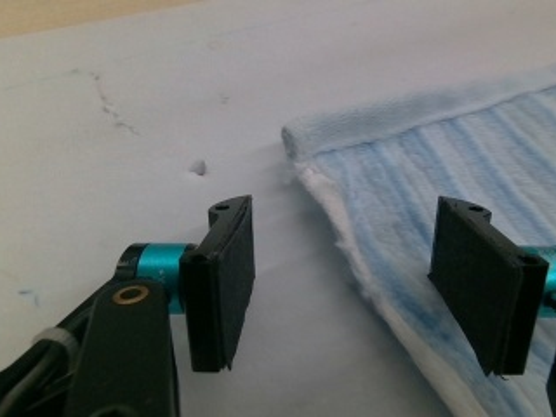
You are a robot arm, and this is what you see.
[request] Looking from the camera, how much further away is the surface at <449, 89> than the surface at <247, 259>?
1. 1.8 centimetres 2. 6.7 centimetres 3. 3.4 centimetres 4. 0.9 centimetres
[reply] 2
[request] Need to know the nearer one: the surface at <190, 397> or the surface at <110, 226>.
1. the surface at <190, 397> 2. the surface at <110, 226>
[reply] 1
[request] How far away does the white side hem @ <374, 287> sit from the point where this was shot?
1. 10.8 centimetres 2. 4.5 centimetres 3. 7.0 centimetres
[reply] 1
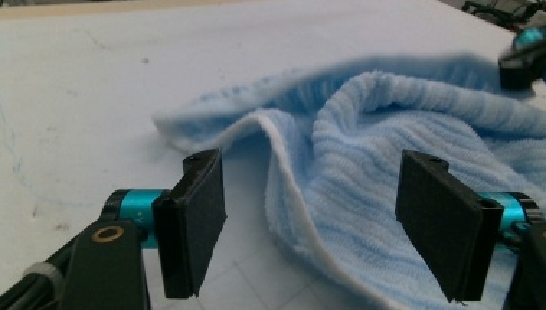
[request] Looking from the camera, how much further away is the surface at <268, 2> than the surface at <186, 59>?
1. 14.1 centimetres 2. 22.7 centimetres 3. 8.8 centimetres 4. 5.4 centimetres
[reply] 1
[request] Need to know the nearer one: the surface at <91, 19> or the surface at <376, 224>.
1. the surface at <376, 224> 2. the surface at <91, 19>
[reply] 1
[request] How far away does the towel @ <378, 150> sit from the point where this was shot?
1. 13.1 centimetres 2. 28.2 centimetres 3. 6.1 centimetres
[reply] 1
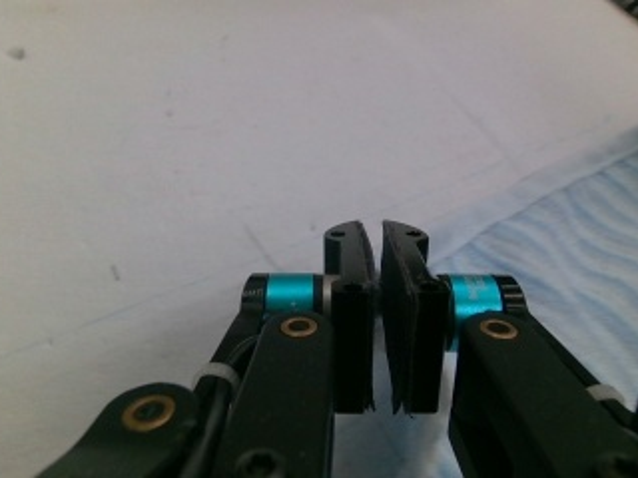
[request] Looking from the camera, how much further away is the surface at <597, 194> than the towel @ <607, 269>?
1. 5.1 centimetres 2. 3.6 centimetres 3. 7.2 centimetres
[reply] 2
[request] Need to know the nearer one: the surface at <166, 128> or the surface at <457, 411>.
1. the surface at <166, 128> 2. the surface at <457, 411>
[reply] 2
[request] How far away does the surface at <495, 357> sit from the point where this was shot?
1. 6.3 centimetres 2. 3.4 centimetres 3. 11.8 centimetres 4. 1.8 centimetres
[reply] 1
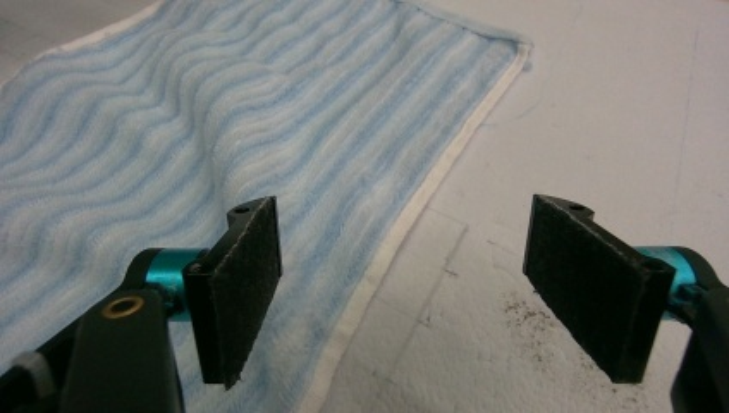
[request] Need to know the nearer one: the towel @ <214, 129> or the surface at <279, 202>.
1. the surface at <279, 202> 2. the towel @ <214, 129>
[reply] 1
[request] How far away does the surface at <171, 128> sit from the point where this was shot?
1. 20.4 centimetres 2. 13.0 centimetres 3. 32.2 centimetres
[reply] 1
